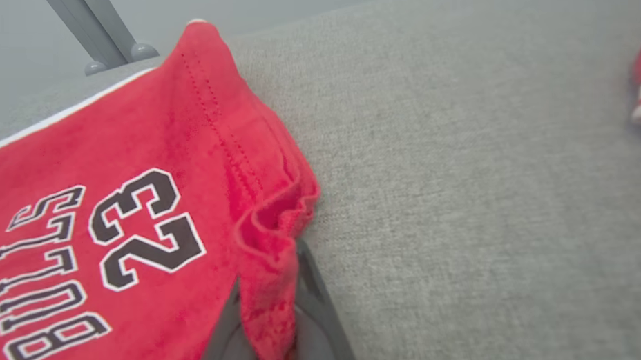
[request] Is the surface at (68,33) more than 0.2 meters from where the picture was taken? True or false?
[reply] true
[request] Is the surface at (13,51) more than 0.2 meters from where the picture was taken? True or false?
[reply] true
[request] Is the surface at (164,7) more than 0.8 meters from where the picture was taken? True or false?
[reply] false
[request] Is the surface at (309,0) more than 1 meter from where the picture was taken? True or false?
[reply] false
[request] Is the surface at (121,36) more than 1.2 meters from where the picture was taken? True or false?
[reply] false
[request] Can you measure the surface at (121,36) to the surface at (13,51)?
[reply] about 0.176 meters
